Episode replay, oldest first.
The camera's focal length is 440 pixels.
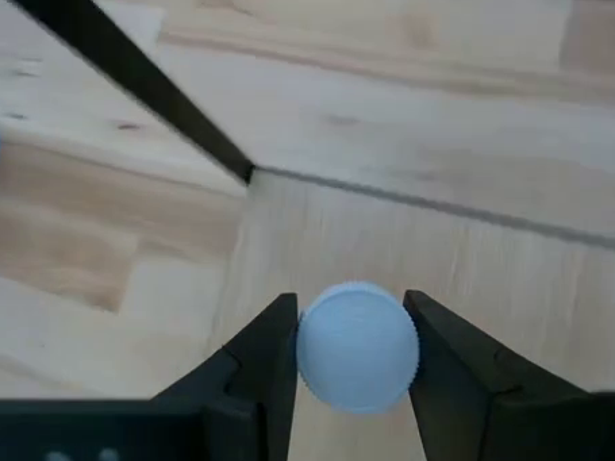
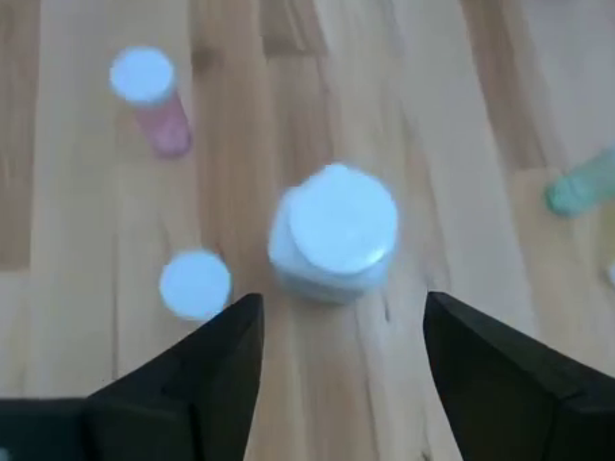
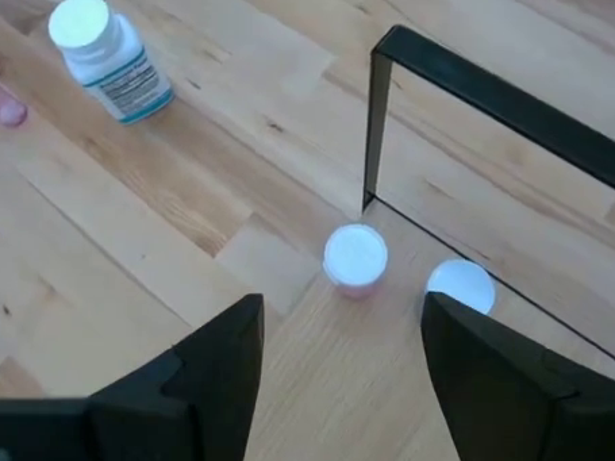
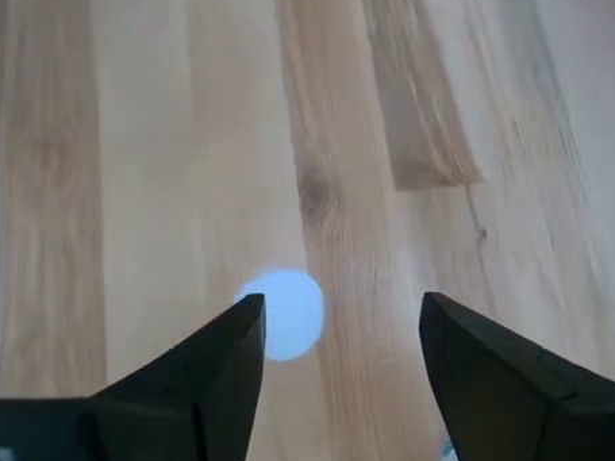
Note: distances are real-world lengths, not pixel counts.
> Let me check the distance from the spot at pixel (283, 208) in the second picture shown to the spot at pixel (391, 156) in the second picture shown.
10.4 centimetres
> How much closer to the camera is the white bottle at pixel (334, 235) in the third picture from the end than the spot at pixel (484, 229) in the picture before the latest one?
13.2 centimetres
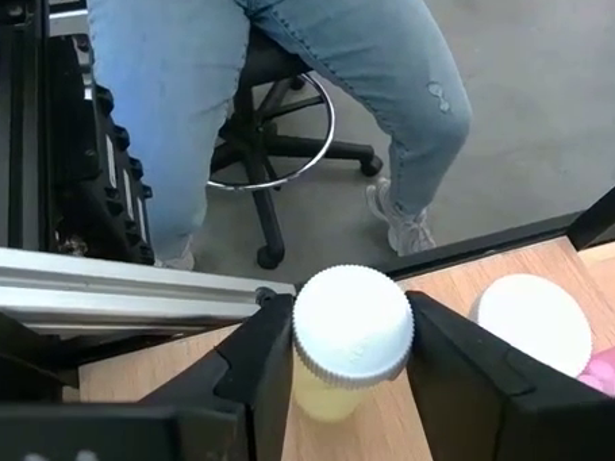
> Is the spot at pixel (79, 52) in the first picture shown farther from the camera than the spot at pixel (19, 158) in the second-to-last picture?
no
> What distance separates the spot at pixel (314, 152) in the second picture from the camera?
25.3 centimetres
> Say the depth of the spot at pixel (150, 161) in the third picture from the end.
32.6 centimetres
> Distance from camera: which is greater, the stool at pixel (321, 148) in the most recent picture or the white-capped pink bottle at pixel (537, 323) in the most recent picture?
the stool
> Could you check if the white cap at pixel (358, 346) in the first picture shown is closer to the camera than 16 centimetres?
yes
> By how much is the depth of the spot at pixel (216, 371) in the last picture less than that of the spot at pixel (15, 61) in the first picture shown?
20.4 centimetres
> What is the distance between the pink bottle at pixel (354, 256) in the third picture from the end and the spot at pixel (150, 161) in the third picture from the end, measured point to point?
20.8 centimetres
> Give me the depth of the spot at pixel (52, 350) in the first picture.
23.9 centimetres
